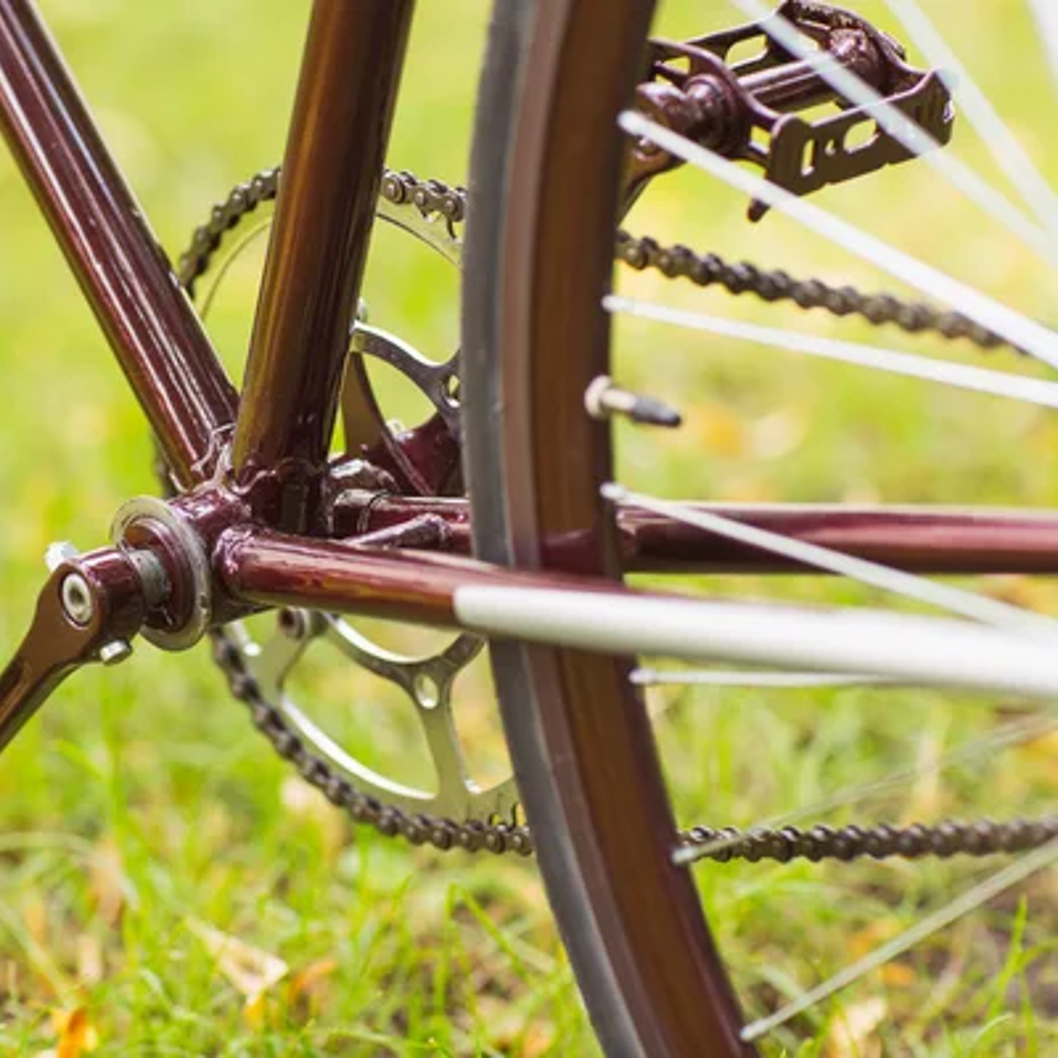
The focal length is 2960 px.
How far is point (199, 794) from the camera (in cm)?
107.7
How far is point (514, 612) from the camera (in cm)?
67.9
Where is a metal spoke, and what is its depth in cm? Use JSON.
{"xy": [749, 678], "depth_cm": 68.9}
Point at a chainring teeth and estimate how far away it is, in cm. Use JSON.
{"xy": [331, 630], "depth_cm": 86.1}
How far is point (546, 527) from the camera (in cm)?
68.7
